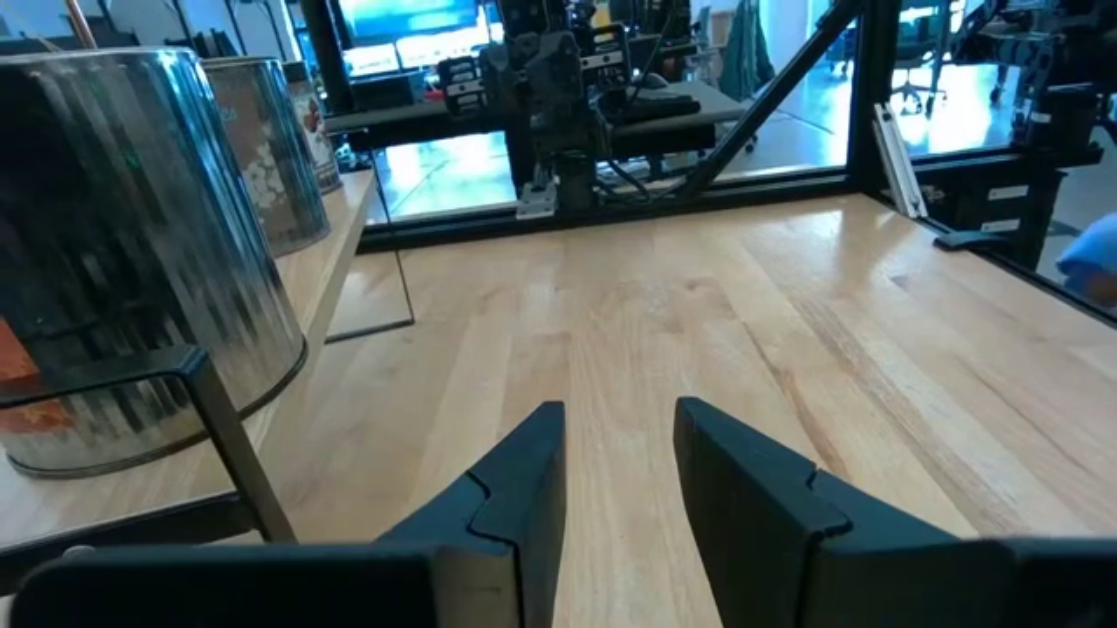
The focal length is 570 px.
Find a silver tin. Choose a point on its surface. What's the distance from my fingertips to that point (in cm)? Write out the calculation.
Where the fingertips would meet: at (615, 418), depth ~ 11.0 cm
Silver tin: at (246, 77), depth ~ 25.7 cm
Forward = object depth - fingertip depth = 25.7 - 11.0 = 14.7 cm
Right of the fingertips ~ -15.5 cm
Down from the fingertips ~ -13.0 cm
Total distance = sqrt(forward**2 + right**2 + down**2) = sqrt(14.7**2 + (-15.5)**2 + (-13.0)**2) = 25.0 cm
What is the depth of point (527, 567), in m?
0.065
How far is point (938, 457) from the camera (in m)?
0.308
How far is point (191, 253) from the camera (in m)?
0.132
